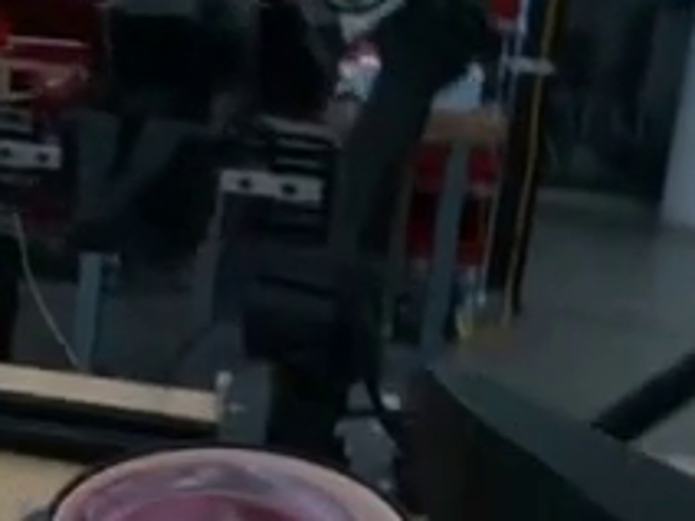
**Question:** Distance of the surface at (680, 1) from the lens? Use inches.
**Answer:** 201.0 in or so.

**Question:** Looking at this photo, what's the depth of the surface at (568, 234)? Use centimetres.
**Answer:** 547.7 cm.

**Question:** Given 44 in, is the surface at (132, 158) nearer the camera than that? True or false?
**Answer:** True

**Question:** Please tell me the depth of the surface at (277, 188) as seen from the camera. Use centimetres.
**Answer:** Looks like 49.1 cm.

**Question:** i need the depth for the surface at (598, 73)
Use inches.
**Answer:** It's about 202.0 in away.

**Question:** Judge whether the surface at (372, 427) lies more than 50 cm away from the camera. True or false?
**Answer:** True

